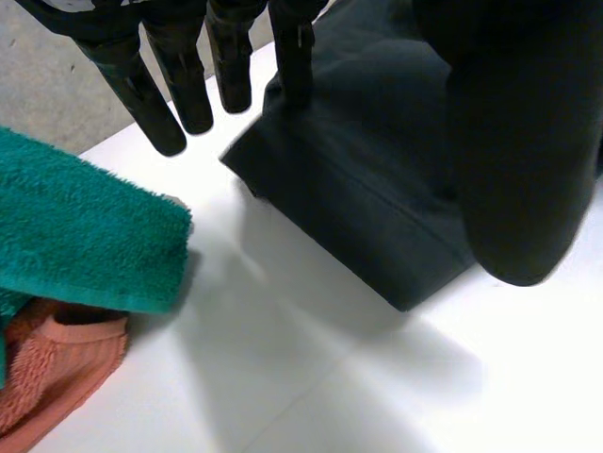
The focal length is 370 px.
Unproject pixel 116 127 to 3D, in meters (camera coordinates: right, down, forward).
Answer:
(-0.289, -0.158, 0.570)

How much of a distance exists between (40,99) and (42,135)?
49 mm

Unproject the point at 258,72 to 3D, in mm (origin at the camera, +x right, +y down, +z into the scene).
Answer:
(-67, -241, 565)

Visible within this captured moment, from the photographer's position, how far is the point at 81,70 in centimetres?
51.9

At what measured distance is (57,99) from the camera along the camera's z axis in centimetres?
51.7

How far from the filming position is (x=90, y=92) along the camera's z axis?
1.756ft

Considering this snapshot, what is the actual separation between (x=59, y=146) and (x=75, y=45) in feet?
0.470

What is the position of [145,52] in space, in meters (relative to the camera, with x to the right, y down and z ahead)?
(-0.235, -0.266, 0.551)

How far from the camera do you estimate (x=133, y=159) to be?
50.5 cm

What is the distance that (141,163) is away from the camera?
48.9cm

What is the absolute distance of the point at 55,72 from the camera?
1.649ft

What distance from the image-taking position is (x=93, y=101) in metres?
0.541

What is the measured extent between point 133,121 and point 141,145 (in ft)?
0.286

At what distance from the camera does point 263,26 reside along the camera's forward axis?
0.636m

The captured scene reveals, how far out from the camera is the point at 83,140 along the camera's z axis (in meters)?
0.553
